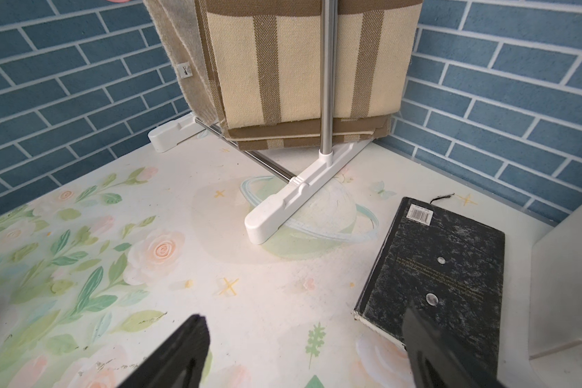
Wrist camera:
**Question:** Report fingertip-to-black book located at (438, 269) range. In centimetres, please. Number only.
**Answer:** 29.8

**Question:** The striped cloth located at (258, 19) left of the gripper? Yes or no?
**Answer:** Yes

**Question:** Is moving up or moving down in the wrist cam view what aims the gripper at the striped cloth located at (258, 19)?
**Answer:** up

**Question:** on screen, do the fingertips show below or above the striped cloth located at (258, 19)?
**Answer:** Below

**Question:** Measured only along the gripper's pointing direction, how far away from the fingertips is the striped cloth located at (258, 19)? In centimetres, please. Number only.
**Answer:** 26.8

